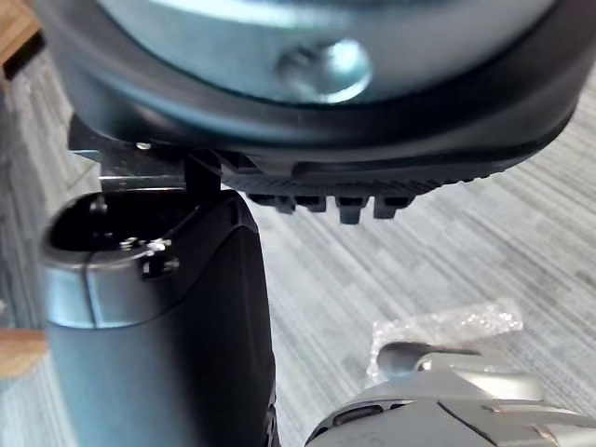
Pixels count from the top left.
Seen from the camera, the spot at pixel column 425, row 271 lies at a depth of 581 mm.
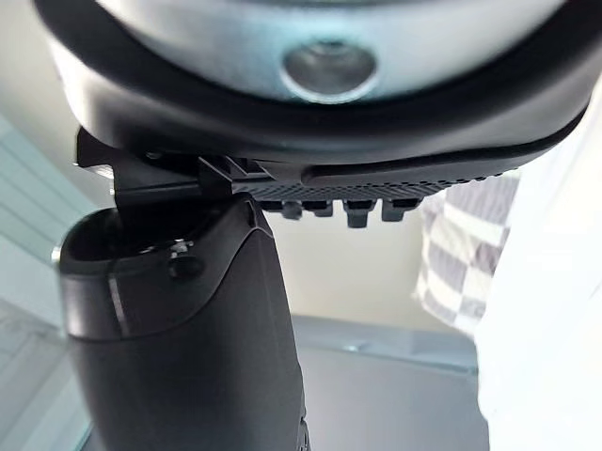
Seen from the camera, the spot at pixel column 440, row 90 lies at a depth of 49 mm.
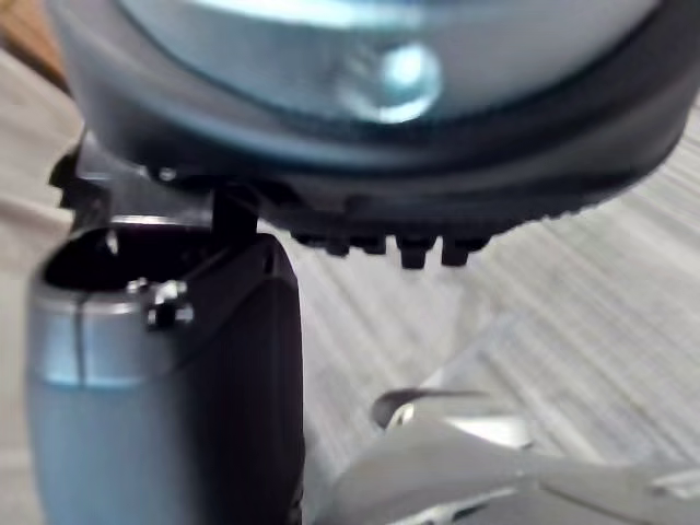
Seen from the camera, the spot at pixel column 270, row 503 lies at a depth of 69 mm.
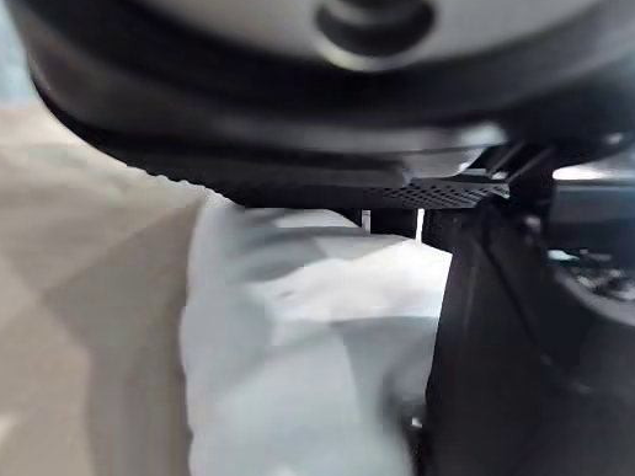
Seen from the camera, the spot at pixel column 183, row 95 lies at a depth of 56 mm.
